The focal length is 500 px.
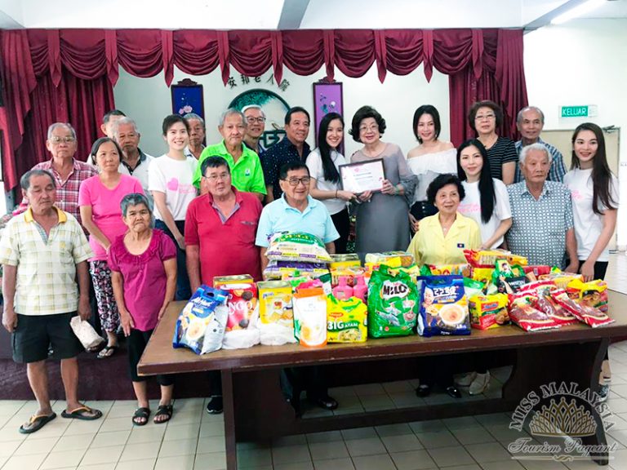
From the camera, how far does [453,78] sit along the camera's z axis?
656cm

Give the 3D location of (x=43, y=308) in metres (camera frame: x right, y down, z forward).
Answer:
(-1.54, 0.42, 2.86)

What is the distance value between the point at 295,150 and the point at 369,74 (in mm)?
4608

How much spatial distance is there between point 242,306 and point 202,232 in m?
0.91

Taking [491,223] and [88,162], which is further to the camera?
[88,162]

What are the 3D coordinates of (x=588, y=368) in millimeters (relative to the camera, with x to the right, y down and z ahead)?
(1350, 656, 2455)

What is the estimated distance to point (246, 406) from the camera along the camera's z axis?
7.95 feet

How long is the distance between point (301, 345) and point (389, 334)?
0.37m

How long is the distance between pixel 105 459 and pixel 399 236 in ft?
7.17

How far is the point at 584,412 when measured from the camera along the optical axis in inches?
98.0

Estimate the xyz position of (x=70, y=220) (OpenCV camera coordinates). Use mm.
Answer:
(-1445, -85, 2973)

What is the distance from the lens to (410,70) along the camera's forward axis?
5.94 m

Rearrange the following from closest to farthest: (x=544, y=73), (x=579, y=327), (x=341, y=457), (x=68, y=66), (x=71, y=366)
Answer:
(x=579, y=327)
(x=341, y=457)
(x=71, y=366)
(x=68, y=66)
(x=544, y=73)

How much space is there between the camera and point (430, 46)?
19.4 ft

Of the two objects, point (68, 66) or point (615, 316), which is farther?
point (68, 66)

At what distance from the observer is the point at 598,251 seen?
311cm

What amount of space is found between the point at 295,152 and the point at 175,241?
1.07 metres

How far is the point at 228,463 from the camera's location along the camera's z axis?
7.00 feet

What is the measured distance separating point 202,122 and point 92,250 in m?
1.44

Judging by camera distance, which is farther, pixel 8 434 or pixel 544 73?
pixel 544 73

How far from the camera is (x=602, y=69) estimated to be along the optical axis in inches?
308

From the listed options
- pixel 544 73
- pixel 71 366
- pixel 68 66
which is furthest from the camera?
pixel 544 73

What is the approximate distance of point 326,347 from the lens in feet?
6.48
